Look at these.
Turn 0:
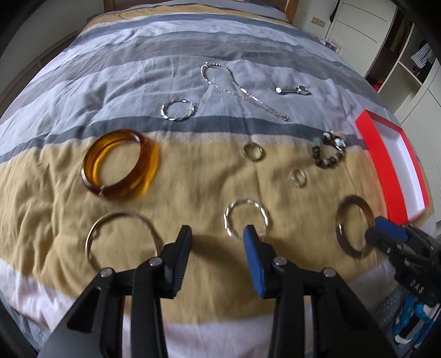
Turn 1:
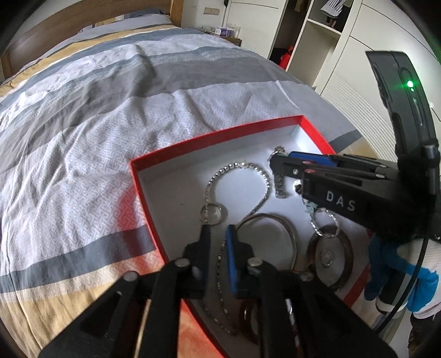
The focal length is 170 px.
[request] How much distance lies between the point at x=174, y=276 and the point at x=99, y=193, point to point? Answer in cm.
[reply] 12.1 centimetres
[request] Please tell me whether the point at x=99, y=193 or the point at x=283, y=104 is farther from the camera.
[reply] the point at x=283, y=104
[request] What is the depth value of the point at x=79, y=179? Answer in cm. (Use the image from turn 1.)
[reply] 13.7 centimetres
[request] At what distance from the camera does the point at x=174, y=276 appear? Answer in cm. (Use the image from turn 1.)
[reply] 6.6 centimetres
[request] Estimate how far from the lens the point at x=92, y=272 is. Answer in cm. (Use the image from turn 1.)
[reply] 9.9 centimetres
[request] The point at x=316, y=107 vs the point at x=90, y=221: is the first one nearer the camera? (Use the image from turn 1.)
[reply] no
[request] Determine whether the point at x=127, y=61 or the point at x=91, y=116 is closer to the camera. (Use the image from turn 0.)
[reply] the point at x=91, y=116
